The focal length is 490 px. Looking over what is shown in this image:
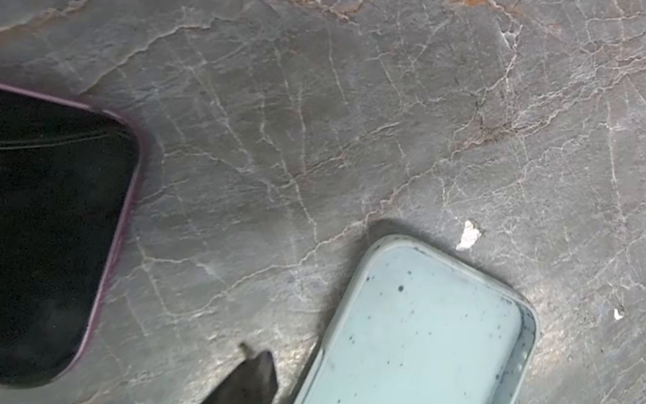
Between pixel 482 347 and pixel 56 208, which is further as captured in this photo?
pixel 482 347

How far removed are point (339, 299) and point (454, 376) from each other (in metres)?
0.053

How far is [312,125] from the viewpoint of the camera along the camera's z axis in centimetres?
17.1

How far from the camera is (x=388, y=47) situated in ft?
0.554

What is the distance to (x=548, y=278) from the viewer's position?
0.190 metres

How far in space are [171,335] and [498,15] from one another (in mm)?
147

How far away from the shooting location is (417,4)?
0.549 feet

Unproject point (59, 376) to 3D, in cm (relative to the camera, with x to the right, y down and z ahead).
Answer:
(-6.6, 4.1, 16.9)

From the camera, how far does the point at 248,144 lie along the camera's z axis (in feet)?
0.558

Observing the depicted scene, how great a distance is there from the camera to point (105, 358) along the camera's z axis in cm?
17.6

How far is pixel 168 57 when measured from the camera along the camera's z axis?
16.4 centimetres

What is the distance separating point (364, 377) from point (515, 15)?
135mm

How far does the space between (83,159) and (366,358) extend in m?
0.104

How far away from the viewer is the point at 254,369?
10.6 centimetres

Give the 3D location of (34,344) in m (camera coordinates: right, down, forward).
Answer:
(-0.071, 0.032, 0.166)

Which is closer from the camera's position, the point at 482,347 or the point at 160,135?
the point at 160,135
